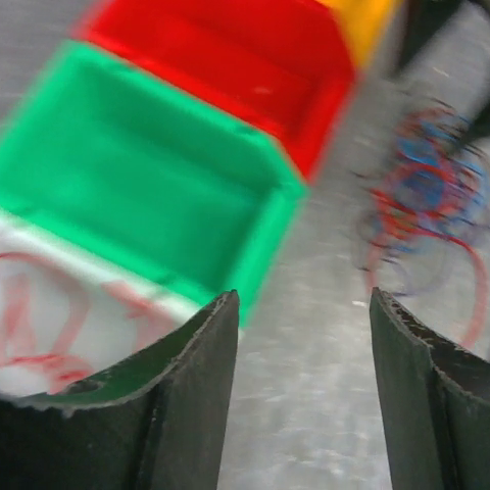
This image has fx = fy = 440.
Q: Before the grasp: does the green tray at [124, 165] fit within a 4.8 cm grip aperture? Return a boolean.
A: False
Q: Actual length of the green tray at [124, 165], please. A rough figure will do.
A: From one end to the other, the green tray at [124, 165] is roughly 18 cm.
Q: How far does the green tray at [124, 165] lie from the point of view of this shot? A rough figure will do.
A: Measured from the camera, the green tray at [124, 165] is 34 cm away.
